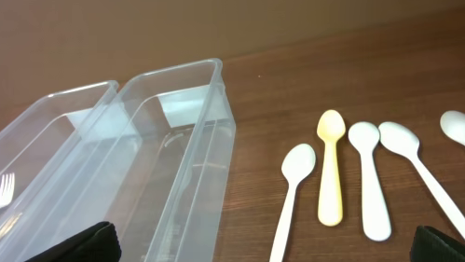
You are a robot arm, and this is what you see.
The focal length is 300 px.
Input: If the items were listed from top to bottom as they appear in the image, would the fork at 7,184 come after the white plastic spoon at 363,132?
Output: yes
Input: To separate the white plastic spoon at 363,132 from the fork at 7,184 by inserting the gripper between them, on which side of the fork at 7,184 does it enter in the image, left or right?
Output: right
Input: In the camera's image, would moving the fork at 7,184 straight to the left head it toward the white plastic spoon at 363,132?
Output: no
